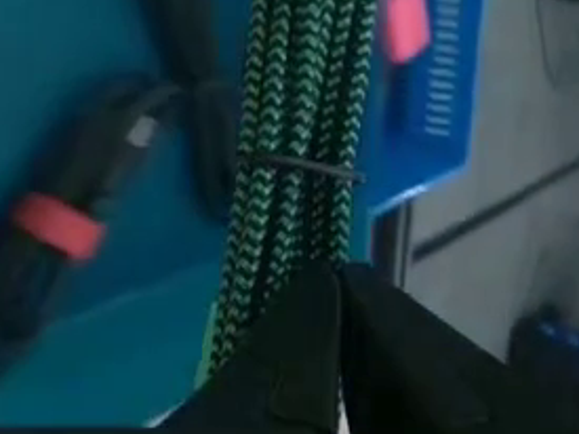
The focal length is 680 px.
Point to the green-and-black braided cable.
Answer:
(302,38)

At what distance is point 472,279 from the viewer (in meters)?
2.393

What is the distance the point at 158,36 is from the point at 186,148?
52 mm

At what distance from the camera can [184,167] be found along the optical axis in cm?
31.0

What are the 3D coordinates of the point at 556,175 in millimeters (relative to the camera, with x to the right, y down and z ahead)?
(1071, -167, 2772)

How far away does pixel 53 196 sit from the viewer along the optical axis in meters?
0.245

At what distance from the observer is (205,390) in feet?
0.221

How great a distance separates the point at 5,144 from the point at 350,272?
181mm

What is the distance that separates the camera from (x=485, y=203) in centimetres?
232.1

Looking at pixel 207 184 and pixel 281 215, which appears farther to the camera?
pixel 207 184

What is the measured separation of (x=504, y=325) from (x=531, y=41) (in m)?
1.095

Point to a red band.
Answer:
(70,218)

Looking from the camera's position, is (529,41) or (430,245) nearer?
(430,245)

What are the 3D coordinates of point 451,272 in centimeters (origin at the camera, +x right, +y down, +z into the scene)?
(52.3, 17.8, 225.0)

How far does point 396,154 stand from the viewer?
1.272 ft

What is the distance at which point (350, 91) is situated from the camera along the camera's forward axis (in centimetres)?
10.7

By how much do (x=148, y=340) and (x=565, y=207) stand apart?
292.5 cm

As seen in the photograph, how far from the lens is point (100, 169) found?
250mm

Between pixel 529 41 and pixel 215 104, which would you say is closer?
pixel 215 104
